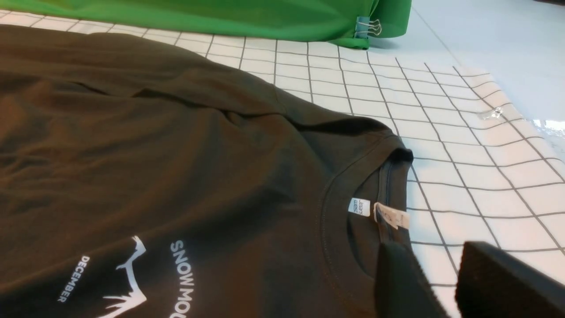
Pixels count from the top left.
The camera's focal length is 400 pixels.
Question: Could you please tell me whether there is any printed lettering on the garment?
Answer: Yes, there is printed lettering on the garment.

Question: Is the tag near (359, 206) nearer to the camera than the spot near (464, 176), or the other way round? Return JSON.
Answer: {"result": "tag"}

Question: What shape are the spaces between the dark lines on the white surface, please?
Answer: Roughly square

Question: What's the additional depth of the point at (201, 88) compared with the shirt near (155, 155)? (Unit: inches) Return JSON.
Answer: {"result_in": 3.6}

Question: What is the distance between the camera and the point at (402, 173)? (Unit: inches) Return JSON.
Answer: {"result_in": 15.2}

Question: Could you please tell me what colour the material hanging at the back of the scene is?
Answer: The material at the back is green.

